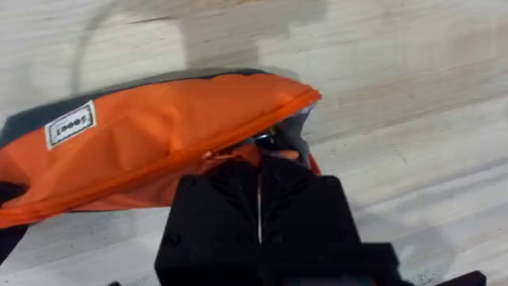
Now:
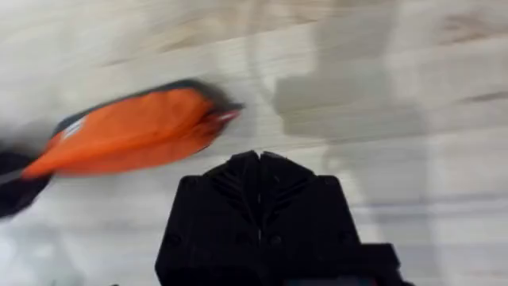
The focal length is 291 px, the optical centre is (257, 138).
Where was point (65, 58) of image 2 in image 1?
[48, 13]
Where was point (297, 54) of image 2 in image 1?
[392, 13]
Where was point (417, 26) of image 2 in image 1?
out of view
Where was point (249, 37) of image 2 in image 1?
out of view
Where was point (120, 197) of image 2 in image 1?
[134, 239]
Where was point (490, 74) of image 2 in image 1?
out of view
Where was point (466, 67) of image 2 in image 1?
out of view
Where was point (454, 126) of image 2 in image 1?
out of view
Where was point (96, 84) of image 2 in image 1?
[107, 58]
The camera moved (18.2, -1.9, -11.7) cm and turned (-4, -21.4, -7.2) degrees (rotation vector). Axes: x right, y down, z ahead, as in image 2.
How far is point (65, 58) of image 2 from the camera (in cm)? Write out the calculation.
Match in image 1: (48, 13)
Lens distortion: small
Without the rotation = (48, 13) rotated by (4, 21.4, 7.2) degrees = (194, -6)
Disparity in x = 194 - 65 = 129 px
Pixels from centre = 194 - 257 = -63 px
Depth = (focal length × move right - pixels from centre × move ahead) / disparity = (291 × 18.2 - (-63) × (-11.7)) / 129 = (5296.2 - 737.1) / 129 = 4559.1 / 129 = 35.3 cm
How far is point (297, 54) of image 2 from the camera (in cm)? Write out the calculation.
Match in image 1: (392, 13)
Lens distortion: small
Without the rotation = (392, 13) rotated by (4, 21.4, 7.2) degrees = (596, -26)
Disparity in x = 596 - 297 = 299 px
Pixels from centre = 596 - 257 = 339 px
Depth = (focal length × move right - pixels from centre × move ahead) / disparity = (291 × 18.2 - 339 × (-11.7)) / 299 = (5296.2 - (-3966.3)) / 299 = 9262.5 / 299 = 31.0 cm
